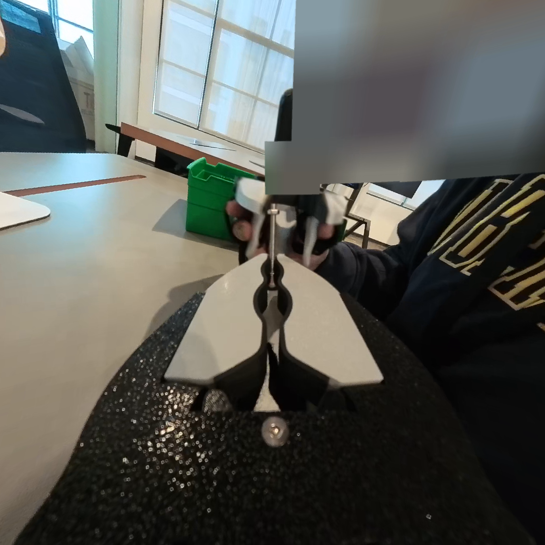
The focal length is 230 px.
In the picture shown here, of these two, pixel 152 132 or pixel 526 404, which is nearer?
pixel 526 404

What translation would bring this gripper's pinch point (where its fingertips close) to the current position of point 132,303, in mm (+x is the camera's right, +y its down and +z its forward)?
(-133, 38, 72)

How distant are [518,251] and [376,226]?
4.43m

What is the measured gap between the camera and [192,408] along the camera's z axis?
5.8cm

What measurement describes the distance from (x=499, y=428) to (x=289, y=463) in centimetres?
18.6

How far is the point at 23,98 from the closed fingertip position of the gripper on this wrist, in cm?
130.7

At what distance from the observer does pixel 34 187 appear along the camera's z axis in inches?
13.88

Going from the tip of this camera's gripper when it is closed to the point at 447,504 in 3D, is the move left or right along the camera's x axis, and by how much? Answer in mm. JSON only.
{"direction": "right", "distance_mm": 31}

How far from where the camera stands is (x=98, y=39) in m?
2.94

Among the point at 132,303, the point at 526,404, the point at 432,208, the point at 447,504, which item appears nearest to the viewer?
the point at 447,504

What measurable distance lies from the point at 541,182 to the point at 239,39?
453.5 centimetres

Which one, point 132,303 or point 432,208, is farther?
point 432,208

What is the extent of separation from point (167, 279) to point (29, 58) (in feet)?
4.18

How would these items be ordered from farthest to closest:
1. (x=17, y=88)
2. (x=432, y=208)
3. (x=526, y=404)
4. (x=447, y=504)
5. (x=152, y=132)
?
(x=17, y=88)
(x=152, y=132)
(x=432, y=208)
(x=526, y=404)
(x=447, y=504)

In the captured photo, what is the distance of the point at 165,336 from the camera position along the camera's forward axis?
76 mm

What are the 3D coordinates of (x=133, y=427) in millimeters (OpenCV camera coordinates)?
(-33, 36, 54)

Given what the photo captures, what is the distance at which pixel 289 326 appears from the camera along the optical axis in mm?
80

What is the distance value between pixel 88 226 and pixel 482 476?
1.326 ft

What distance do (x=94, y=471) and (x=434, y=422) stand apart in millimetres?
76

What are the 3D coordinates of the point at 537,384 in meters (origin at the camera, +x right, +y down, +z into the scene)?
(0.158, 0.067, 0.137)

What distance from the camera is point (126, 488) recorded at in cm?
4.2

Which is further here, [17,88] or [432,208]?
[17,88]

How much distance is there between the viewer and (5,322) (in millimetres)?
162

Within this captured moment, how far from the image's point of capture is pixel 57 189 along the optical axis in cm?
37.2

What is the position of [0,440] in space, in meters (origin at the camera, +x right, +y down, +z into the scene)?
(-0.133, 0.083, 0.112)

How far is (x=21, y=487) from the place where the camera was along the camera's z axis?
0.335 ft

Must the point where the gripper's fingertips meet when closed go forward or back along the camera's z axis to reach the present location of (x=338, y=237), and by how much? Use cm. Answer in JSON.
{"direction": "forward", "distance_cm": 3.2}
